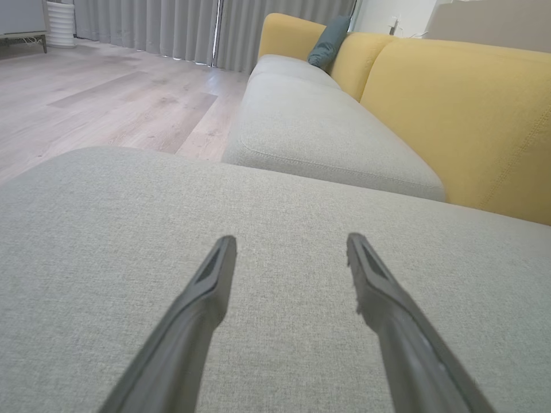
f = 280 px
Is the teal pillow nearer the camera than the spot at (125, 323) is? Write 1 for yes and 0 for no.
0
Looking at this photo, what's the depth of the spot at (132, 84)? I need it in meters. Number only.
2.12
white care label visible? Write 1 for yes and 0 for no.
0
